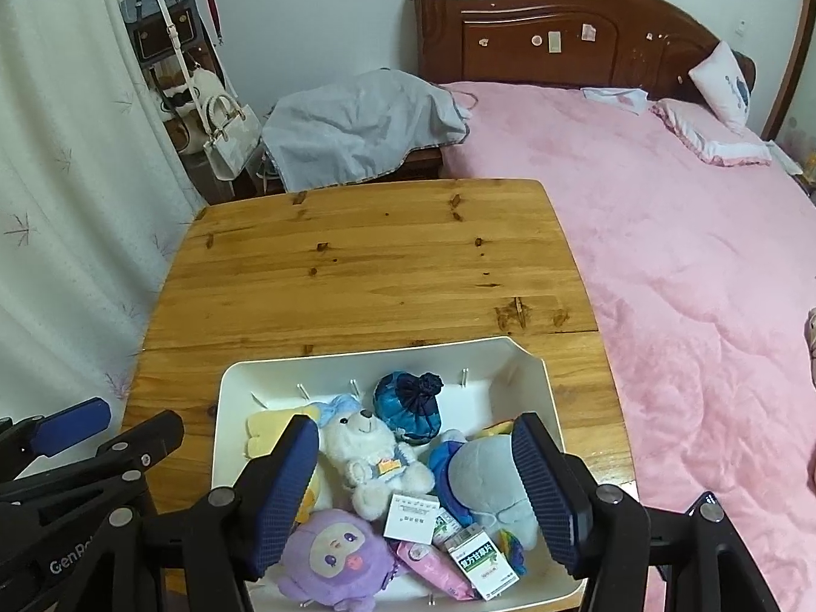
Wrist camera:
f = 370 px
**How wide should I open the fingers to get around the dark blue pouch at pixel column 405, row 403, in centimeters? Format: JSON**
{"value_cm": 6.2}

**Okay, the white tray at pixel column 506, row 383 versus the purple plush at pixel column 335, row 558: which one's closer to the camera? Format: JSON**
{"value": "purple plush"}

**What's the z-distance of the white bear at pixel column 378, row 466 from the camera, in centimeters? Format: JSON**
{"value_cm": 31.4}

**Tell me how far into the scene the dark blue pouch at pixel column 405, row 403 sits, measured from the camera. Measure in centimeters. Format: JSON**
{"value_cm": 35.5}

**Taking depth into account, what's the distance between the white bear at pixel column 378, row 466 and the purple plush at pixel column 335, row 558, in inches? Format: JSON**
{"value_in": 3.7}

